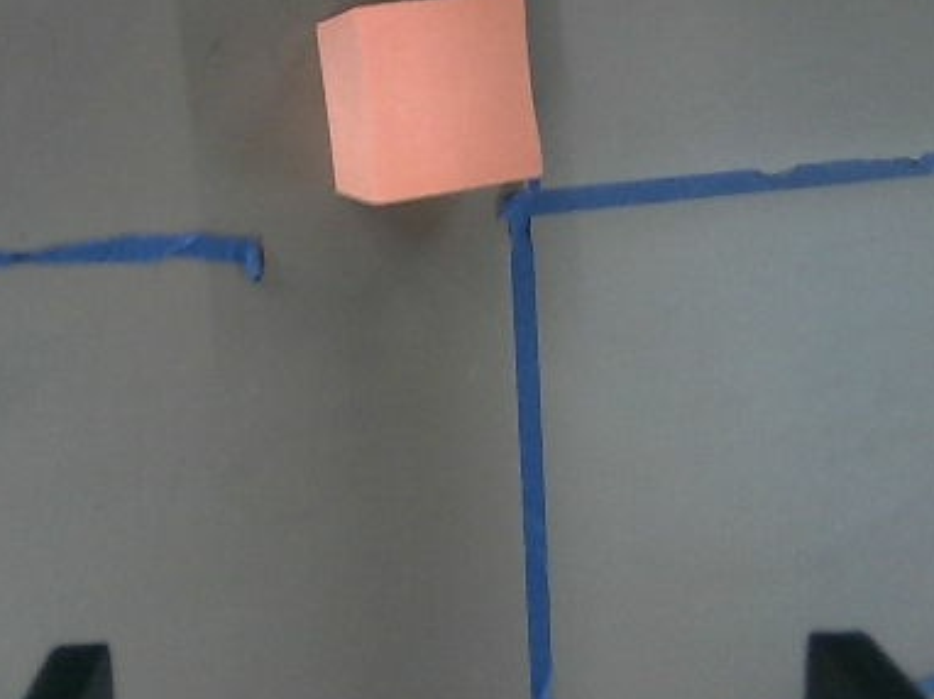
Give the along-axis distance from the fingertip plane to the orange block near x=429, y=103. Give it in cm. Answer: 21.5
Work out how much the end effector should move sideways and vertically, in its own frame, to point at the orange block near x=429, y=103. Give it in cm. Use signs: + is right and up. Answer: 0.6, 8.5
